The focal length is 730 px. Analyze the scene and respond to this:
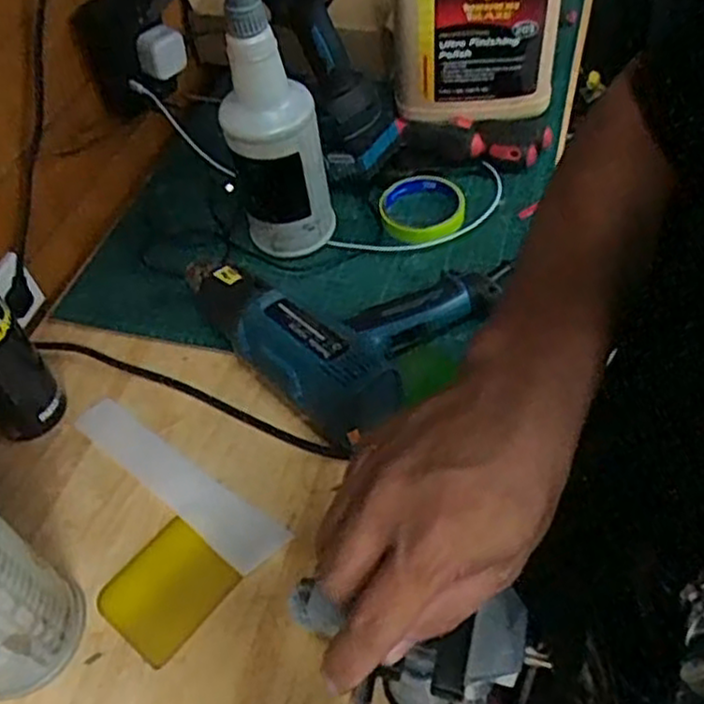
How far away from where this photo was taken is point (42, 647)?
0.466 metres

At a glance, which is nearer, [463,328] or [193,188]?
[463,328]

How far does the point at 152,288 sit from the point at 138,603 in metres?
0.300

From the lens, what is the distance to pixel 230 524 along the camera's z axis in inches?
21.58

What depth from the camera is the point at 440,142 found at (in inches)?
30.65

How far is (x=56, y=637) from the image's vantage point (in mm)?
478

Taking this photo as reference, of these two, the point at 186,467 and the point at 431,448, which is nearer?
the point at 431,448

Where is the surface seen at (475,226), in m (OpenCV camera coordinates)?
(0.122, -0.125, 0.715)

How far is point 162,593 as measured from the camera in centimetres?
52.2

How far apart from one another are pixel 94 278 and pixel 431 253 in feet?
1.098

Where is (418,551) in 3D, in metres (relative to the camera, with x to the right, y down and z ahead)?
(0.024, 0.072, 0.263)

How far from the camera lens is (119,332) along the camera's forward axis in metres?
0.677

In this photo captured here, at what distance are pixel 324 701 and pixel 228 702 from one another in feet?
0.204

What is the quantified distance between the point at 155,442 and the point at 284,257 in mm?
216

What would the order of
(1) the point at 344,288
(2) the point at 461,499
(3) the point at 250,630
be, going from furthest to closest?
1. (1) the point at 344,288
2. (3) the point at 250,630
3. (2) the point at 461,499

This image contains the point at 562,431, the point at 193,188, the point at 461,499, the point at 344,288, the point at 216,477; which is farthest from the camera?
the point at 193,188

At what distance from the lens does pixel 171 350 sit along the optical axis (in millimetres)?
661

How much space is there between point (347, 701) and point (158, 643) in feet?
0.444

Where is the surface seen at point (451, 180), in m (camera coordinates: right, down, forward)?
(0.105, -0.181, 0.761)

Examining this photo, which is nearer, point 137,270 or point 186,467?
point 186,467

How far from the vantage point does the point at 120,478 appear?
58.6 centimetres

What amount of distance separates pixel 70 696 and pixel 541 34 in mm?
717

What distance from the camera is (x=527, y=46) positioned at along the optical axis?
74.3 centimetres
